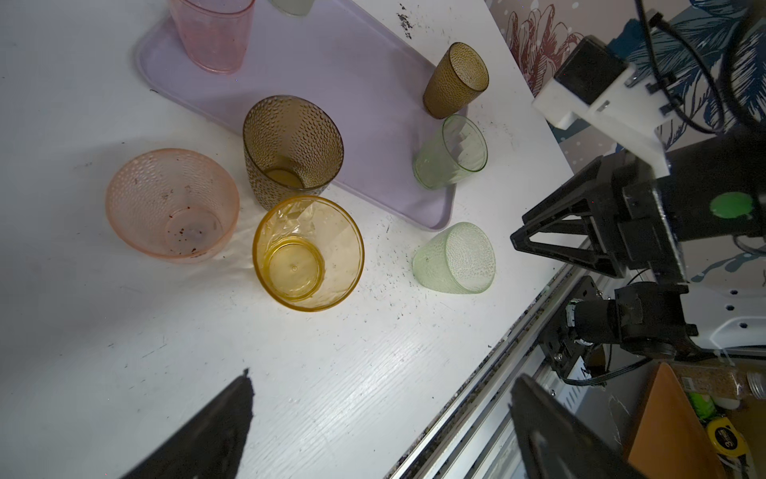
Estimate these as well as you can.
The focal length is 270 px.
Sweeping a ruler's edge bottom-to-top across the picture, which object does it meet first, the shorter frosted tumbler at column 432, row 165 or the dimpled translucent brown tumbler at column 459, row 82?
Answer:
The shorter frosted tumbler
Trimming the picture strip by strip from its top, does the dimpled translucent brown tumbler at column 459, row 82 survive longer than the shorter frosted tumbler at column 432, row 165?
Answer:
No
